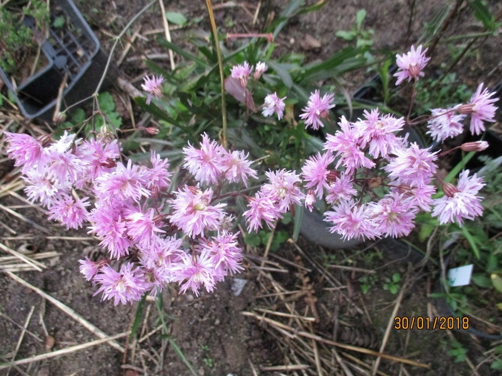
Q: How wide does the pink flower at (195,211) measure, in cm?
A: Close to 2.7 centimetres.
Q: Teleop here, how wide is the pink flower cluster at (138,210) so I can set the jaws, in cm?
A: Something like 13.5 centimetres.
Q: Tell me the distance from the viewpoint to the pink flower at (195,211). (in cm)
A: Roughly 29.2 centimetres from the viewpoint.
